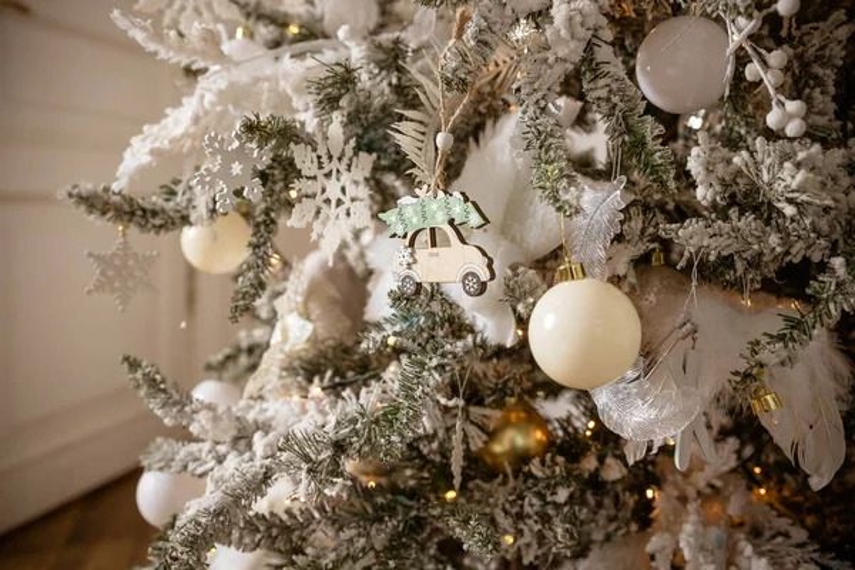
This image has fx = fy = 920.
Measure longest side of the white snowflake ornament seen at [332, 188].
About 3.8 inches.

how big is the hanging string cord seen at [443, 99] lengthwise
About 4.5 inches.

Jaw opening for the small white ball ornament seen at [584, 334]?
About 2.4 inches.

